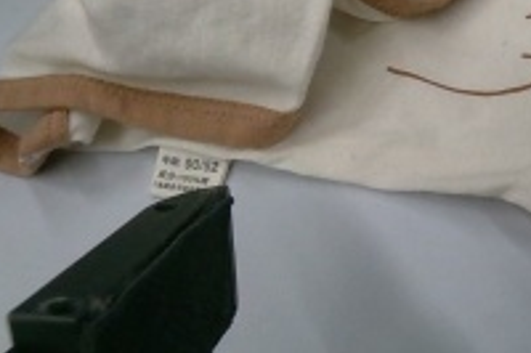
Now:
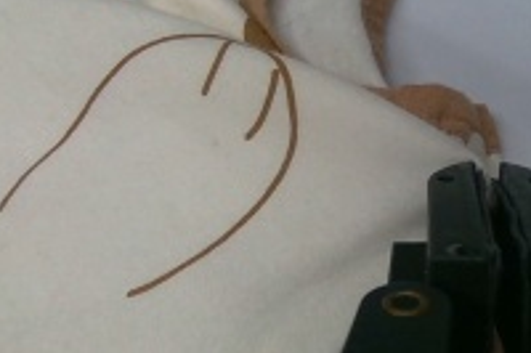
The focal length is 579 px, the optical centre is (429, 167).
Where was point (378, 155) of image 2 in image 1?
out of view
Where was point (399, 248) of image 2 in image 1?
on the gripper
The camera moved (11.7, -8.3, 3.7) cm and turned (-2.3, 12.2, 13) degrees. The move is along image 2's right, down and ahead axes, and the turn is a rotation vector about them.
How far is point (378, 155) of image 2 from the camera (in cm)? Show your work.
Same point in image 1: out of view, so can't triangulate
Depth ≈ 10.3 cm
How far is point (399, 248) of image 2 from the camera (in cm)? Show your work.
Same point in image 1: it moves with the camera, so can't triangulate
Depth ≈ 8.5 cm
